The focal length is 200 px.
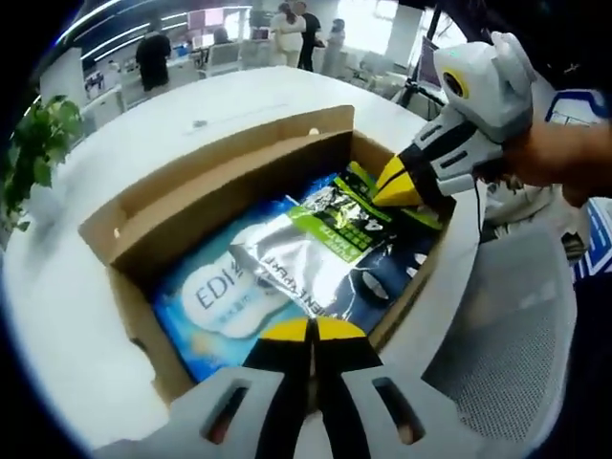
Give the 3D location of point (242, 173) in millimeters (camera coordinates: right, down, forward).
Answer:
(-59, -45, 157)

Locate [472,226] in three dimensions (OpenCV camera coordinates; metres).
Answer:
(0.304, -0.004, 0.297)

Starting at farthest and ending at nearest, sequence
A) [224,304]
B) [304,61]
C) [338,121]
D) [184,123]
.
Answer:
1. [304,61]
2. [184,123]
3. [338,121]
4. [224,304]

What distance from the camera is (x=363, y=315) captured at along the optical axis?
0.127 metres

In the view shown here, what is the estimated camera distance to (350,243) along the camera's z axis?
16.1cm

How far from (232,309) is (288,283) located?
0.053 meters

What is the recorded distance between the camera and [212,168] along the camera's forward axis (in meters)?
0.266

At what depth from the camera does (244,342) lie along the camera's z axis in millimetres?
132

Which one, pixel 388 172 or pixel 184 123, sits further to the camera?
pixel 184 123

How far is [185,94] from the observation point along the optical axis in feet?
1.743

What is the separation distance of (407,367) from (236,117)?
55.4cm

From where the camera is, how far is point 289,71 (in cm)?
80.1

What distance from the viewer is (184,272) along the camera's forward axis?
0.493 ft

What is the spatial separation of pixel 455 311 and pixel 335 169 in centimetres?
24.5

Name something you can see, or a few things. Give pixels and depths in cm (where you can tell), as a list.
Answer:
- mesh chair (515,335)
- box (229,182): 15.0 cm
- white counter (85,316)
- light blue pack (215,300): 14.3 cm
- silver-green pouch (325,234): 16.5 cm

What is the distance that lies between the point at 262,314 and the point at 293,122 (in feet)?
0.958

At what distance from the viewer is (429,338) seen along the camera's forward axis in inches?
6.97

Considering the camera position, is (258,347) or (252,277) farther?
(252,277)
